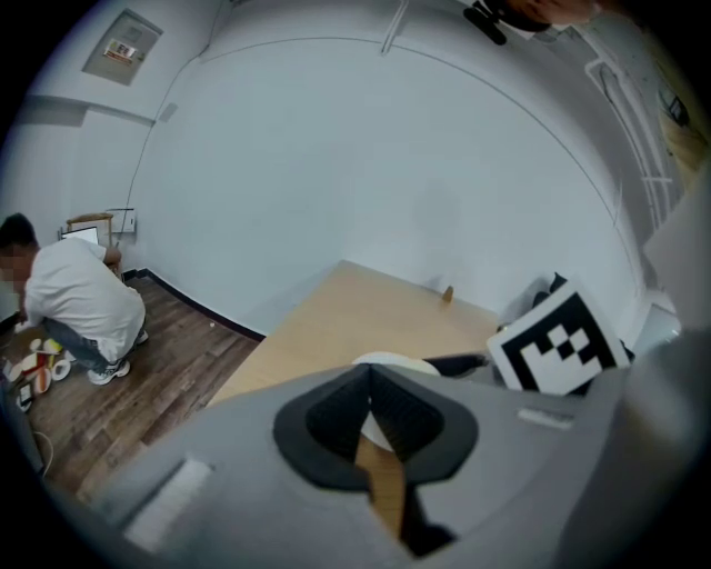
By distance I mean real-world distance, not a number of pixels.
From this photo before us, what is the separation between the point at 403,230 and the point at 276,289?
75.3cm

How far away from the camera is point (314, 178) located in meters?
0.706

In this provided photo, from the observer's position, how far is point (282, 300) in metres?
0.908

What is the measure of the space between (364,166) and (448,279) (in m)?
0.699

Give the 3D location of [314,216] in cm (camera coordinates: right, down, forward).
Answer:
(-22.0, -32.7, 76.4)

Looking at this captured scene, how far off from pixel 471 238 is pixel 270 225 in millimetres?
1038

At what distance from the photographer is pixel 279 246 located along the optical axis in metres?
0.815

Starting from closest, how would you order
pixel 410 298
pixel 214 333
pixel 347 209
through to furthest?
pixel 410 298, pixel 347 209, pixel 214 333

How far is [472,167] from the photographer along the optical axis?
64.2 cm

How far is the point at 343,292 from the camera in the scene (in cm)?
48.2

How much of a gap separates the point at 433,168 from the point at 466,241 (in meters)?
0.395

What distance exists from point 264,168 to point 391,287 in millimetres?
862

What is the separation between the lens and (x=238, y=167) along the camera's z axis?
26.79 inches

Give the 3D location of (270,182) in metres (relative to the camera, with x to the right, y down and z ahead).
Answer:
(-0.454, -0.510, 0.713)

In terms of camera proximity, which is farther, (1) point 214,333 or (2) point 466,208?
(1) point 214,333

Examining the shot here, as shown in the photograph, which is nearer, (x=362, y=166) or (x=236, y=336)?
(x=362, y=166)

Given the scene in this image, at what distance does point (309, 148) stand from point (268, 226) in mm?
440

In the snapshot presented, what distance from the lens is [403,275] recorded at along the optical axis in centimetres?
83.5

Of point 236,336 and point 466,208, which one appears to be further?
point 236,336

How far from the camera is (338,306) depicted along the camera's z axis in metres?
0.411

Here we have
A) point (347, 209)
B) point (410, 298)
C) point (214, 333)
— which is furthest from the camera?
point (214, 333)

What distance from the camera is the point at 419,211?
0.735m

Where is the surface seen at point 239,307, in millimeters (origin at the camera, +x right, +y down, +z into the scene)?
(-785, 154, 945)
